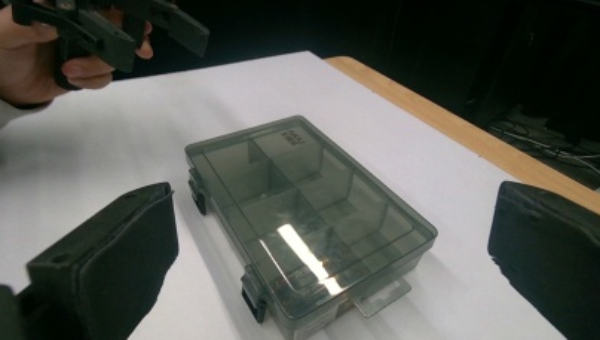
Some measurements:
the box at x=302, y=217 camera distance (cm): 25.1
pixel x=266, y=92 observed depth (cm): 50.1
pixel x=303, y=311 depth from viewpoint (cm): 18.8
measured distance pixel x=504, y=216 to the box at x=302, y=217 (cm): 17.8
